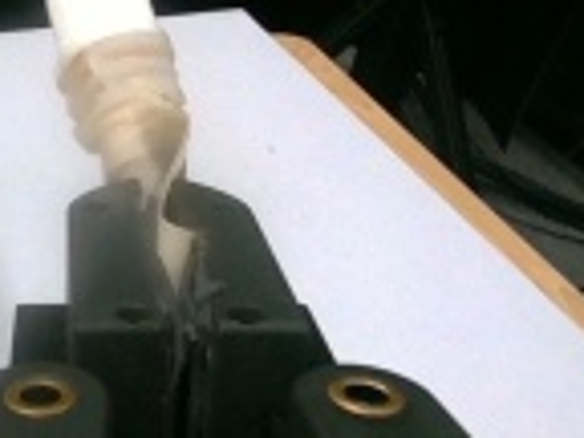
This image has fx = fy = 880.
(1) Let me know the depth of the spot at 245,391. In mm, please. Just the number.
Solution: 80
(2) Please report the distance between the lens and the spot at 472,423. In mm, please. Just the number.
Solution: 445
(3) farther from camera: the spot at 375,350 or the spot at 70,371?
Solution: spot at 375,350
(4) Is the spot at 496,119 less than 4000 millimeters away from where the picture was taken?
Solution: yes
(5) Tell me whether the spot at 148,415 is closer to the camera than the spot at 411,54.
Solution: yes
